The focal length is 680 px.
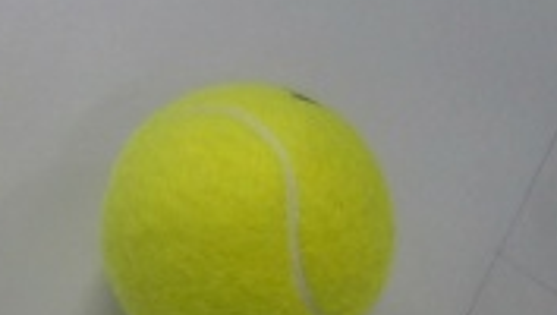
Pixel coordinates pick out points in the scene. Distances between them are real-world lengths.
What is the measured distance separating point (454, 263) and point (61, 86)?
0.131 metres

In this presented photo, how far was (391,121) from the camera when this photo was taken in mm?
235

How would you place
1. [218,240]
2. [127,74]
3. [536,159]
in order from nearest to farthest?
[218,240], [127,74], [536,159]

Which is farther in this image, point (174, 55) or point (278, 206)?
point (174, 55)

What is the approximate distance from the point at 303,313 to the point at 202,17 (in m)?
0.135

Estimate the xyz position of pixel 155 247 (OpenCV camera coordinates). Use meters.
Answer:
(-0.024, 0.017, 0.130)

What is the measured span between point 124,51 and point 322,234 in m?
0.116

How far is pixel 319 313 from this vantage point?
0.435ft

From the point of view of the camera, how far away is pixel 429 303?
20.0cm

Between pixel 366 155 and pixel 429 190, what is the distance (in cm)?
8.3

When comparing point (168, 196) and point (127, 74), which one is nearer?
point (168, 196)

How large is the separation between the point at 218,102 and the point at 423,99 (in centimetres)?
12.2

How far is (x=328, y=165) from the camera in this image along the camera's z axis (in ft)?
0.441

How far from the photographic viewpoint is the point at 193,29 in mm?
232

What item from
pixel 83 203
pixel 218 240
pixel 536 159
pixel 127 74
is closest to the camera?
pixel 218 240

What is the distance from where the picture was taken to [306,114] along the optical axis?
0.142 m

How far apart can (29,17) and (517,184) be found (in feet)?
0.558

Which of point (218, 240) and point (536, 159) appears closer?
point (218, 240)

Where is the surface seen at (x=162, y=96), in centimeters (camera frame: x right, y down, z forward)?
(-3.7, -1.9, 21.2)

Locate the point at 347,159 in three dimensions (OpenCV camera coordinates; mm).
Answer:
(13, 0, 139)

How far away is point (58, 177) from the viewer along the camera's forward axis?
0.186 m

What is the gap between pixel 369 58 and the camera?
0.818 feet

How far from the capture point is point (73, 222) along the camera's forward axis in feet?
0.591
